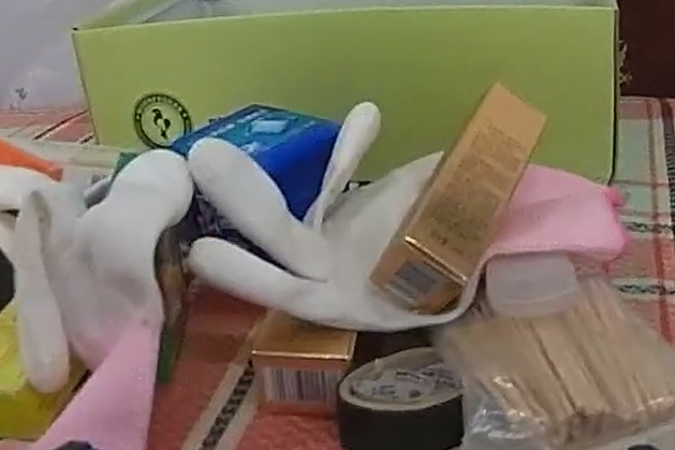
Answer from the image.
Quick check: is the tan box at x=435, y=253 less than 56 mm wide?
yes
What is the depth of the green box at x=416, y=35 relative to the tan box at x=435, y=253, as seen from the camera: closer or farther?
farther
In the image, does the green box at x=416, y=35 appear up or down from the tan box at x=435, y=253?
up
